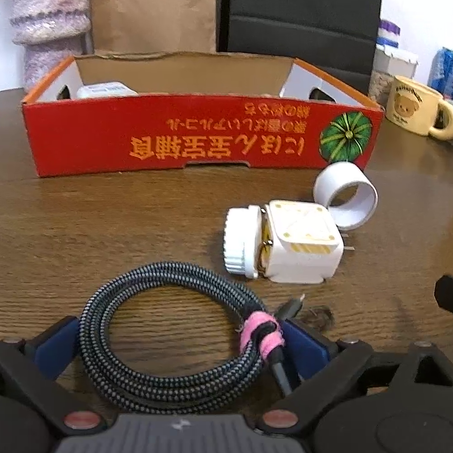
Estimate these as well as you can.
To line the white ribbed cap at 243,233 up vertically with the tape roll in the picture, must the white ribbed cap at 243,233 slide to the right?
=> Yes.
Which horizontal direction in the camera image points from the tape roll toward the white ribbed cap at 243,233: left or right?
=> Left.
